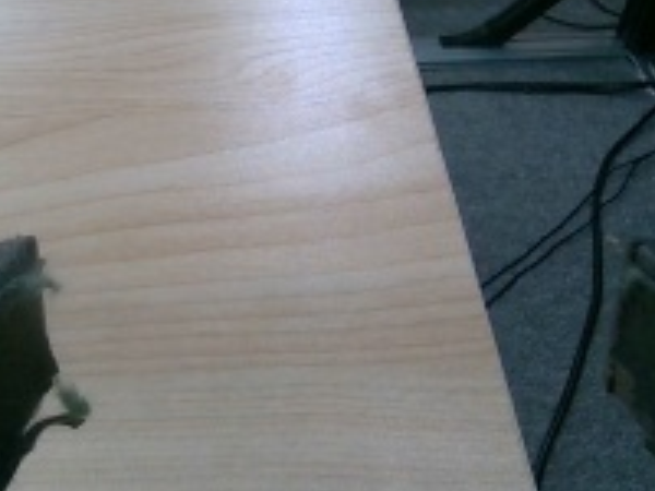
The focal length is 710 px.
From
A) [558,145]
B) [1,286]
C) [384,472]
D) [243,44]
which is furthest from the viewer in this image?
[558,145]

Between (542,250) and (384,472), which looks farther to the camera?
(542,250)

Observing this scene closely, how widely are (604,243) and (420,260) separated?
102.4cm

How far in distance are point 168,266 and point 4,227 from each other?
1.67 inches

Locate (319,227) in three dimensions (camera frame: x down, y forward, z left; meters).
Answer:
(-0.004, 0.165, 0.002)

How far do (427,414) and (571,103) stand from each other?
4.167ft

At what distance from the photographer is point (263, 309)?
0.150 m

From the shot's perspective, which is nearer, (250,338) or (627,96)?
(250,338)

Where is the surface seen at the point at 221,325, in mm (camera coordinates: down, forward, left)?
(17, 146, 22)

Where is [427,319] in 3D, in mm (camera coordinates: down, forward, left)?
(15, 149, -20)

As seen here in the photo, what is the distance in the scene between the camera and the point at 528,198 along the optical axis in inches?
44.88

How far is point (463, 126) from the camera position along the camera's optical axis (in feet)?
4.110

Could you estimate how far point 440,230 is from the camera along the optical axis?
166 millimetres

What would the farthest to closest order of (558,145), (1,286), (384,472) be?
(558,145) → (384,472) → (1,286)

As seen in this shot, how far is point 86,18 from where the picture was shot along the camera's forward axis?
0.745 feet

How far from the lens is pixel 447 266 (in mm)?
159

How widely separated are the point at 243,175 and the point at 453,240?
53 millimetres

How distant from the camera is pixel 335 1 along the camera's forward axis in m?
0.234

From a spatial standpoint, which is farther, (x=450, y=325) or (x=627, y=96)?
(x=627, y=96)

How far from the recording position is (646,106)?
4.278ft

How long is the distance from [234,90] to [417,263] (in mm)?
79

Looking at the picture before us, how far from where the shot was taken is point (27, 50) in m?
0.214

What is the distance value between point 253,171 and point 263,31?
0.065m
